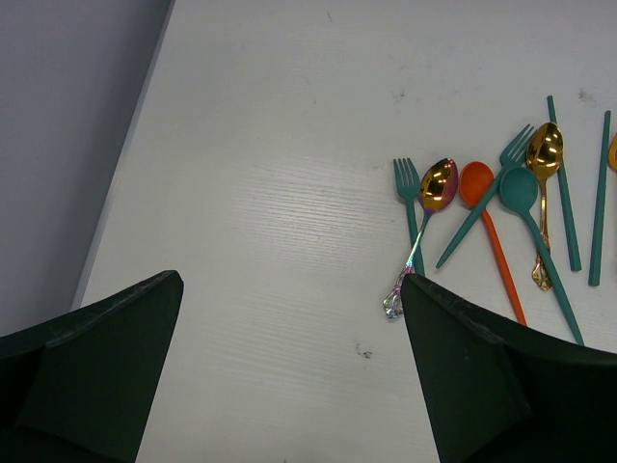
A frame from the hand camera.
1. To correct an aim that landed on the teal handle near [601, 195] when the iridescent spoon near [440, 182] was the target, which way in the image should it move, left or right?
left
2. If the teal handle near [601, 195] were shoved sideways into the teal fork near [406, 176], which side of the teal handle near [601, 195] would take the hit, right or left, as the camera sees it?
left
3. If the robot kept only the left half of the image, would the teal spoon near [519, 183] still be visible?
no
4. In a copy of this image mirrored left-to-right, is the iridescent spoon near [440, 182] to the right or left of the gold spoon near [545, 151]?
right
